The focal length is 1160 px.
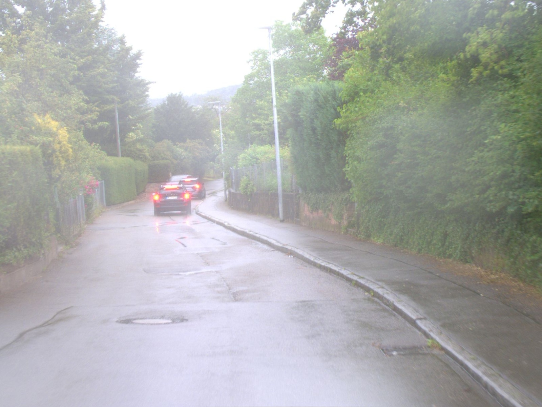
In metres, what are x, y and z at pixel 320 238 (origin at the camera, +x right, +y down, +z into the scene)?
(1.14, 0.80, 26.49)

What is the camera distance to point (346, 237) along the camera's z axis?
26.2 meters

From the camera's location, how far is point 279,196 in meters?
41.1

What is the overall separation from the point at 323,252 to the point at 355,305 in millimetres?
8062

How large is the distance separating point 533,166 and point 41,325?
5.56 meters

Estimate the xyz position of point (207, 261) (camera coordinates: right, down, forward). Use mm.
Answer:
(-1258, 1153, 23178)

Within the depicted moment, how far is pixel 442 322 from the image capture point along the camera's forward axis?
1155 cm

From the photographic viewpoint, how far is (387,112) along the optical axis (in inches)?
794

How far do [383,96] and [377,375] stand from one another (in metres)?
14.4

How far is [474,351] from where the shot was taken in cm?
971

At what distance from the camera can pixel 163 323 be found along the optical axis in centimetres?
1275

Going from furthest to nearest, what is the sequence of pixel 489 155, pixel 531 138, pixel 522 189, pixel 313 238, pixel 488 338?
pixel 313 238, pixel 489 155, pixel 522 189, pixel 531 138, pixel 488 338

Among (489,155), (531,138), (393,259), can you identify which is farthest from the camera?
(393,259)

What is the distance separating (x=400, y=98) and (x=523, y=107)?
7795 millimetres

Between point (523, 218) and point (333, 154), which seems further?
point (333, 154)

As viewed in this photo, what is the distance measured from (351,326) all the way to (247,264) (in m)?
9.93

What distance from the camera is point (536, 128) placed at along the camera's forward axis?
11016 mm

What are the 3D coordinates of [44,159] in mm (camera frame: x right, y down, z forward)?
(-3729, -714, 19161)

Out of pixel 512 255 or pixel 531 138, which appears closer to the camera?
pixel 531 138

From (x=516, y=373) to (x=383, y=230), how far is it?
48.4 feet

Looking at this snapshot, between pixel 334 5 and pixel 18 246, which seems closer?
pixel 334 5

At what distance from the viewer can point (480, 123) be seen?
15.3 metres

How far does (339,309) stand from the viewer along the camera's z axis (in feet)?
45.2
